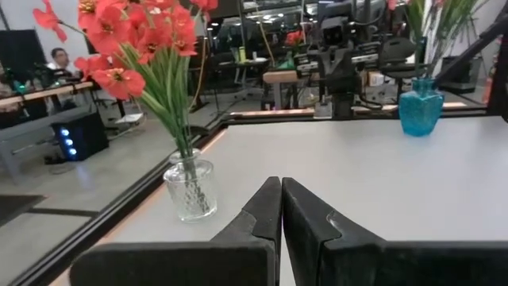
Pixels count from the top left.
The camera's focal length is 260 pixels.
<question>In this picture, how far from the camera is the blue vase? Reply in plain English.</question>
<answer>Roughly 0.56 m.</answer>
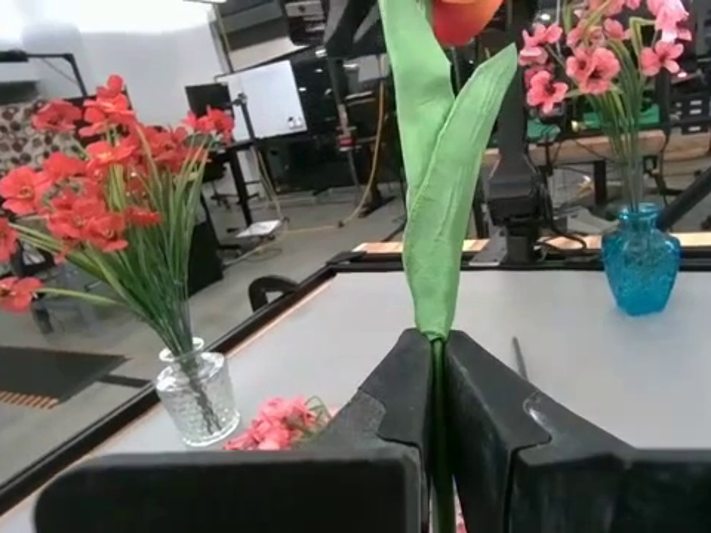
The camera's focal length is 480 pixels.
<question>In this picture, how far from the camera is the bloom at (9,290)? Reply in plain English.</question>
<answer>Roughly 0.32 m.</answer>
